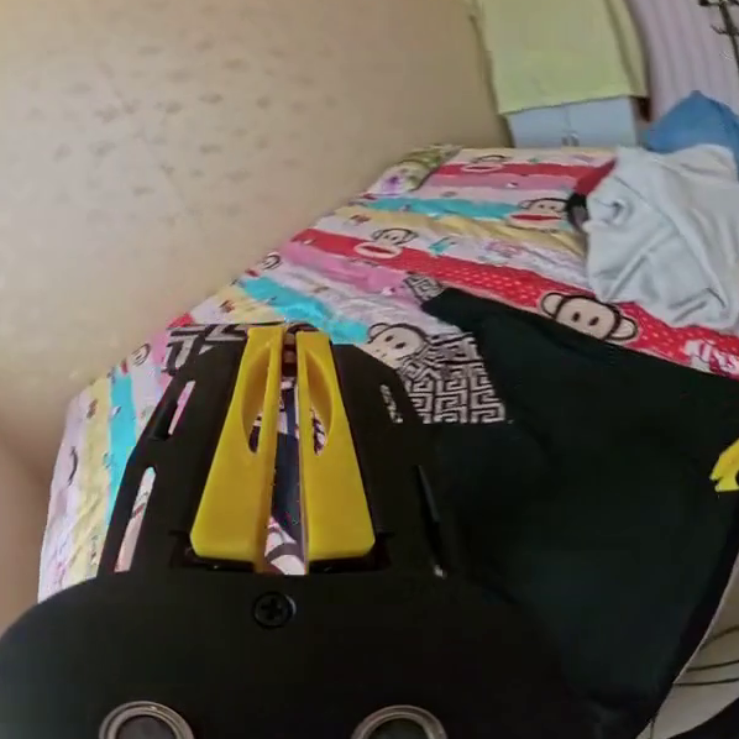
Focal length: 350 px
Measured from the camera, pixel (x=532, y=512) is 41 centimeters away.
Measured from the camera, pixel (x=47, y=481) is 106 centimeters away.
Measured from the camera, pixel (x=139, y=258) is 104 centimeters away.
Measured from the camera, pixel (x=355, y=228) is 121 centimeters away.
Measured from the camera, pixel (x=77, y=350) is 102 centimeters away.
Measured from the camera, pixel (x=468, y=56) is 142 centimeters away.
